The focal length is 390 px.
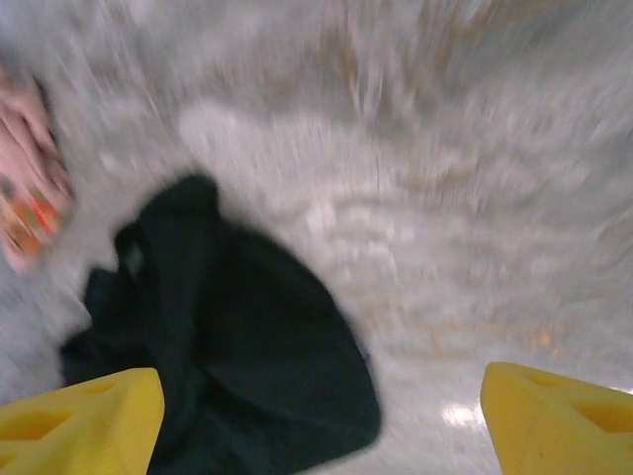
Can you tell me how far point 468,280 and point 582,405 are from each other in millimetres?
113

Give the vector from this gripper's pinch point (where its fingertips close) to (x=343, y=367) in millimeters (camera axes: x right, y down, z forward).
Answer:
(14, 43, 139)

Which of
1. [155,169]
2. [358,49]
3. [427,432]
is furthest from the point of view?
[155,169]

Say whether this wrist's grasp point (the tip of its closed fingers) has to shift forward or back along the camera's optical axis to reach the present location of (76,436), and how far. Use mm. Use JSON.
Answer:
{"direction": "back", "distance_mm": 30}

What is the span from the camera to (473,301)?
7.14 inches

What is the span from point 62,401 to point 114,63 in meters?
0.353

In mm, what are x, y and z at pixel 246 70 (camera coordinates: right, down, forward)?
(-45, -105, 242)

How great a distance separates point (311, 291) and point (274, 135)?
0.099 metres

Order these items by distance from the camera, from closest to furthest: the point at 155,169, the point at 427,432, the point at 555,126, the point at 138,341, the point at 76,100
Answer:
the point at 555,126
the point at 427,432
the point at 138,341
the point at 155,169
the point at 76,100

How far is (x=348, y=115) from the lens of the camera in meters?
0.203

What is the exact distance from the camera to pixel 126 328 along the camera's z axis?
11.04 inches

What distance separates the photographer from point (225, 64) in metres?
0.254

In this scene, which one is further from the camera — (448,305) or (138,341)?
(138,341)

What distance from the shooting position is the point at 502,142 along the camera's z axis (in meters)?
0.159

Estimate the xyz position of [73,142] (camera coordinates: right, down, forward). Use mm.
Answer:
(-277, -108, 434)

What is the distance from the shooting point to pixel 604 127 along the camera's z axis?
0.451 ft

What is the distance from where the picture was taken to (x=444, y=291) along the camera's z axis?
19.0 centimetres

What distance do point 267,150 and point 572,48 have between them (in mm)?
164

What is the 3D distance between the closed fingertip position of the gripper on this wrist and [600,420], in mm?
56

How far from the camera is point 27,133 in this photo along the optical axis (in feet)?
1.475

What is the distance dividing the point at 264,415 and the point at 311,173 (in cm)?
15.2

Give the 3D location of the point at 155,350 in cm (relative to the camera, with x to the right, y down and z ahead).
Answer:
(-10.9, 7.6, 25.8)

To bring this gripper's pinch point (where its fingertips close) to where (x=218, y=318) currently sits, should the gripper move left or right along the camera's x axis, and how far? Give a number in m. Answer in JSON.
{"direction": "left", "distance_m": 0.066}

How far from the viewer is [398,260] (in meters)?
0.203

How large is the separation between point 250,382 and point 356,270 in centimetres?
9.5

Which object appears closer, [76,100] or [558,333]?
[558,333]

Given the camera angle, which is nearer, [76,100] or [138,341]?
[138,341]
